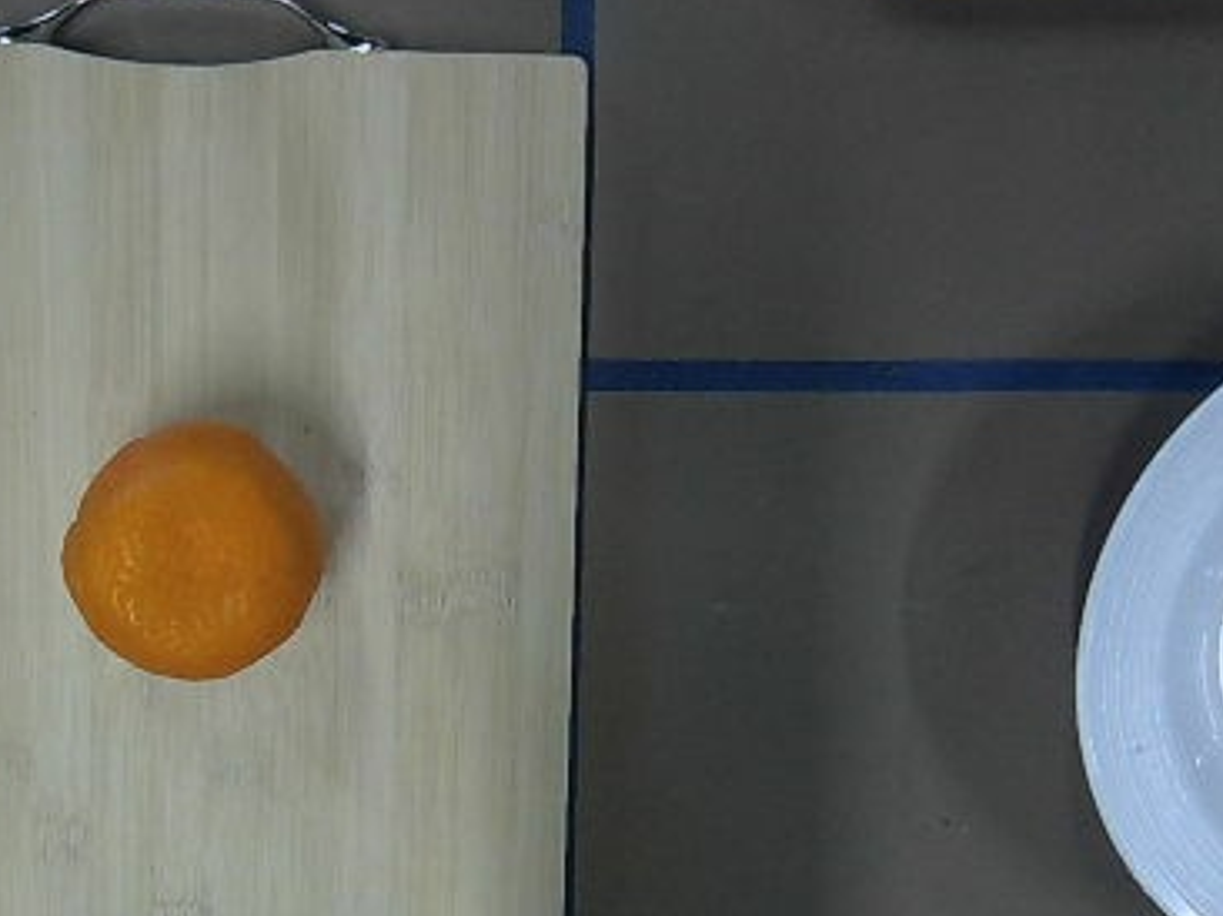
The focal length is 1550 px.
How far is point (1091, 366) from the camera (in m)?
0.489
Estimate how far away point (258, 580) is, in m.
0.423
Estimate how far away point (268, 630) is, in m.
0.430
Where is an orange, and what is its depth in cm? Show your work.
Pixel: (195, 549)
Edge pixels: (104, 646), (288, 461)
Span in the image = √((288 − 104)² + (646 − 461)²) = 261 px
Real span ≈ 7.3 cm
Depth = focal length × real span / span in the image = 1550 × 7.3 / 261 = 43.4 cm
